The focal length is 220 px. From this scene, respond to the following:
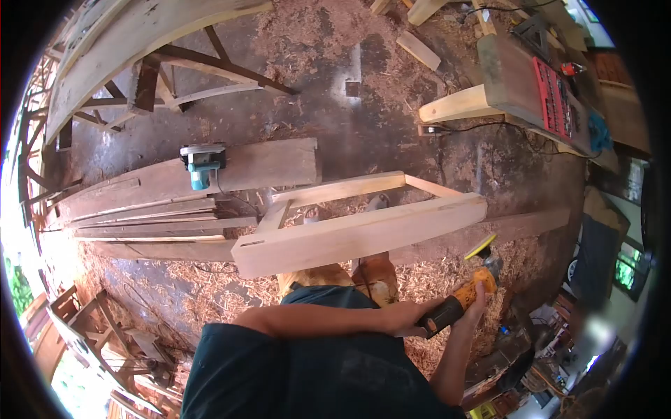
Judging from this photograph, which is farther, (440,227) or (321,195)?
(321,195)

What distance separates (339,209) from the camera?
1.264 meters

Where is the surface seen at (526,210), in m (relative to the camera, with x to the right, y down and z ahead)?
(2.088, -0.031, 1.574)

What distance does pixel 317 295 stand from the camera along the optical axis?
48.1 centimetres

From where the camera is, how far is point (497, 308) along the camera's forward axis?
150.1 centimetres

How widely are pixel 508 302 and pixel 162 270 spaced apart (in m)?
3.598

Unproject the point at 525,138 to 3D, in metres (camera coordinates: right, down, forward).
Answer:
(1.883, -0.721, 1.330)

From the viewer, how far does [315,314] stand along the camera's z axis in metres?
0.339

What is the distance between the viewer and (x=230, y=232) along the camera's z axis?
4.108 ft

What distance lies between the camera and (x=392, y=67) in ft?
3.485

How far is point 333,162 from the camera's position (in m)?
1.222

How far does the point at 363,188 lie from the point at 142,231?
161.1 cm

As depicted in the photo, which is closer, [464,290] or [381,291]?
[464,290]

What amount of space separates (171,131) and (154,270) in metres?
1.115

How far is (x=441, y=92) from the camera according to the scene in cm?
113.3

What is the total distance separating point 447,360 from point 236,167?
1.062 metres

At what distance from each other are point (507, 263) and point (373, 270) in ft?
6.663

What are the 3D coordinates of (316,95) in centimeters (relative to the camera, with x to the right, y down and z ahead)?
(-7.6, -66.5, 108.8)

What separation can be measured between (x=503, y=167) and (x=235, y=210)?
2.103 metres

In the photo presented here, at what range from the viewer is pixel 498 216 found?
1430mm

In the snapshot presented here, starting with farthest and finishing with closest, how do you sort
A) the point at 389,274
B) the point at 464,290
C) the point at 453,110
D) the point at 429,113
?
1. the point at 429,113
2. the point at 453,110
3. the point at 389,274
4. the point at 464,290

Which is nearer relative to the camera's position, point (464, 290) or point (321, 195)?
point (464, 290)

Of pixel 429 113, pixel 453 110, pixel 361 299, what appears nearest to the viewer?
pixel 361 299
